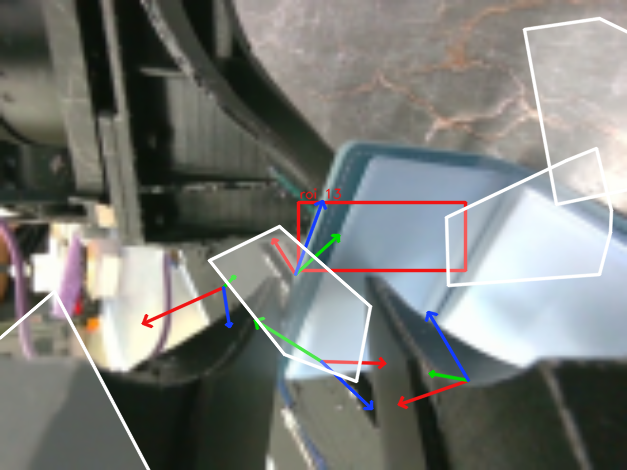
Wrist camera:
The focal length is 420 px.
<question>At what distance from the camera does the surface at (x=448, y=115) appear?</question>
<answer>17.6 centimetres</answer>
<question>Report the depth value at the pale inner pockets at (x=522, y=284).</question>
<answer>14.7 centimetres</answer>
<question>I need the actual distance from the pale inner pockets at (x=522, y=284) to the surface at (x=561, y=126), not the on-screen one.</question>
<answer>5.6 centimetres</answer>
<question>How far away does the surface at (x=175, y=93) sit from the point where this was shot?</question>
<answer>14.1 centimetres</answer>
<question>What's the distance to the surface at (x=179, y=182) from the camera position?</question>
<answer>15.1 centimetres</answer>
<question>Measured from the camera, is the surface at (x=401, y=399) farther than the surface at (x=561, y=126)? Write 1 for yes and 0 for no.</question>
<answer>0</answer>
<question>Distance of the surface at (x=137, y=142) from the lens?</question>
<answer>14.0 centimetres</answer>
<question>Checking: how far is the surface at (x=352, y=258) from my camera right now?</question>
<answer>13.7 centimetres</answer>
